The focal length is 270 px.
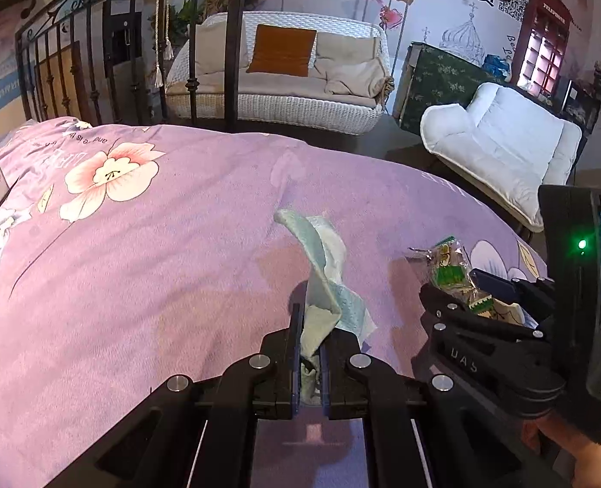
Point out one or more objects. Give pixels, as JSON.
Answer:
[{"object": "pale green tissue", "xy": [324, 272]}]

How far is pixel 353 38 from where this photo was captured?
1155 millimetres

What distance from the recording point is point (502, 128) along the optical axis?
113.1 cm

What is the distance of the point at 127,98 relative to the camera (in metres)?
0.713

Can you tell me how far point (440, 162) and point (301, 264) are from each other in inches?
50.59

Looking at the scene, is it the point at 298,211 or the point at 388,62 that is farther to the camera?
the point at 388,62

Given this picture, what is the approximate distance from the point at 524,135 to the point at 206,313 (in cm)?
179.1

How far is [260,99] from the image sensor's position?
1.057 metres

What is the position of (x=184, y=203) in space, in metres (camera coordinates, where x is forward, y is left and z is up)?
(0.239, 0.113, 0.039)

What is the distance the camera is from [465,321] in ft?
0.413

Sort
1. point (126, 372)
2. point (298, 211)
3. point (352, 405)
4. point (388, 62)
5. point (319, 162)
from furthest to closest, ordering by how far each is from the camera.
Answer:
point (388, 62) > point (319, 162) > point (298, 211) > point (126, 372) > point (352, 405)

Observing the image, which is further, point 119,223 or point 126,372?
point 119,223

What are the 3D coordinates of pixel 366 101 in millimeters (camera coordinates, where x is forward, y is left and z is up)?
(1030, -290, 634)

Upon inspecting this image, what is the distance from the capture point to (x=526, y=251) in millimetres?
236

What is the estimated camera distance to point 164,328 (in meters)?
0.161

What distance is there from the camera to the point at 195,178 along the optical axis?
26.3cm

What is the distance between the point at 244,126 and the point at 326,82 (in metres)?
0.474

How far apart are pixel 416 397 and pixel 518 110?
73.47 inches
